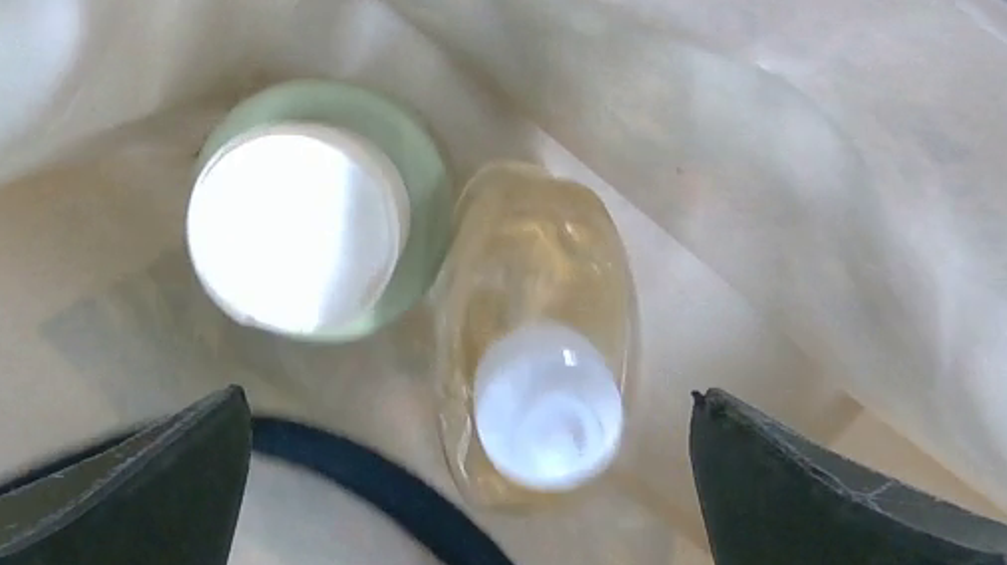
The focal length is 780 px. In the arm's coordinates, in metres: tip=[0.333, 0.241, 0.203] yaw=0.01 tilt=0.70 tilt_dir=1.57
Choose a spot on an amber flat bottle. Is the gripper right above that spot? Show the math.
Amber flat bottle: pixel (538, 349)
Spot straight below the gripper: (467, 400)
Error right in the picture: about 0.014 m
Error up in the picture: about 0.011 m
Picture right, in the arm's axes = (cos(yaw), sin(yaw)) = (cos(0.01), sin(0.01)) = (1.000, 0.010)
Picture up, in the arm's axes = (-sin(yaw), cos(yaw)) = (-0.010, 1.000)
Move = error right * picture right + error up * picture up = 0.014 * (1.000, 0.010) + 0.011 * (-0.010, 1.000) = (0.014, 0.011) m
New position = tip + move = (0.333, 0.241) + (0.014, 0.011) = (0.347, 0.252) m
Length of the move = sqrt(0.014^2 + 0.011^2) = 0.018 m
Lined up (within 0.02 m)? 0.018 < 0.02, so yes
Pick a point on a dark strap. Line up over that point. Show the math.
Dark strap: pixel (440, 546)
Spot straight below the gripper: (467, 400)
Error right in the picture: about -0.009 m
Error up in the picture: about -0.066 m
Picture right, in the arm's axes = (cos(yaw), sin(yaw)) = (cos(0.01), sin(0.01)) = (1.000, 0.010)
Picture up, in the arm's axes = (-sin(yaw), cos(yaw)) = (-0.010, 1.000)
Move = error right * picture right + error up * picture up = -0.009 * (1.000, 0.010) + (-0.066) * (-0.010, 1.000) = (-0.008, -0.066) m
New position = tip + move = (0.333, 0.241) + (-0.008, -0.066) = (0.325, 0.175) m
Length of the move = sqrt((-0.008)^2 + (-0.066)^2) = 0.066 m
Lined up to begin with (within 0.02 m)? 0.066 >= 0.02, so no
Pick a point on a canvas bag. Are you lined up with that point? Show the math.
Canvas bag: pixel (797, 148)
Spot straight below the gripper: (467, 400)
Error right in the picture: about 0.085 m
Error up in the picture: about 0.053 m
Picture right, in the arm's axes = (cos(yaw), sin(yaw)) = (cos(0.01), sin(0.01)) = (1.000, 0.010)
Picture up, in the arm's axes = (-sin(yaw), cos(yaw)) = (-0.010, 1.000)
Move = error right * picture right + error up * picture up = 0.085 * (1.000, 0.010) + 0.053 * (-0.010, 1.000) = (0.084, 0.054) m
New position = tip + move = (0.333, 0.241) + (0.084, 0.054) = (0.417, 0.295) m
Length of the move = sqrt(0.084^2 + 0.054^2) = 0.100 m
Lined up (within 0.02 m)? 0.100 >= 0.02, so no
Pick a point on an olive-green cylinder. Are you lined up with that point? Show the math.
Olive-green cylinder: pixel (315, 233)
Spot straight below the gripper: (467, 400)
Error right in the picture: about -0.034 m
Error up in the picture: about 0.033 m
Picture right, in the arm's axes = (cos(yaw), sin(yaw)) = (cos(0.01), sin(0.01)) = (1.000, 0.010)
Picture up, in the arm's axes = (-sin(yaw), cos(yaw)) = (-0.010, 1.000)
Move = error right * picture right + error up * picture up = -0.034 * (1.000, 0.010) + 0.033 * (-0.010, 1.000) = (-0.034, 0.033) m
New position = tip + move = (0.333, 0.241) + (-0.034, 0.033) = (0.299, 0.274) m
Length of the move = sqrt((-0.034)^2 + 0.033^2) = 0.047 m
Lined up (within 0.02 m)? 0.047 >= 0.02, so no
